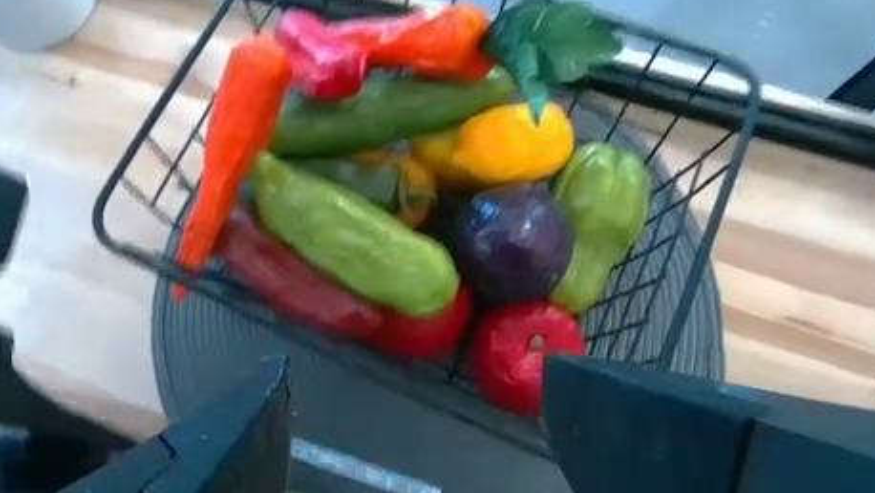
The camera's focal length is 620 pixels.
Q: When the small white label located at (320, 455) is moved to the red pepper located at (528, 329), is the motion up or down in the image?
A: Up.
Q: Hey, if I nudge the gripper 10 centimeters forward, are the fingertips going to end up short of the red pepper? (yes/no)
A: Yes.
Q: State whether the small white label appears to the left or right of the gripper in the photo.
A: Left.
Q: State whether the orange toy carrot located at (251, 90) lies to the right or left of the cucumber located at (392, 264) as seen in the image.
A: Left.
Q: The red pepper is the target. Which way does the orange toy carrot have to move in the image to reach it, right or left?
A: Right.
Q: quick one: in the image, would the orange toy carrot go down or up to get to the small white label?
A: Down.
Q: To get the small white label to the cucumber, which way does it have to go in the frame: down or up?
A: Up.
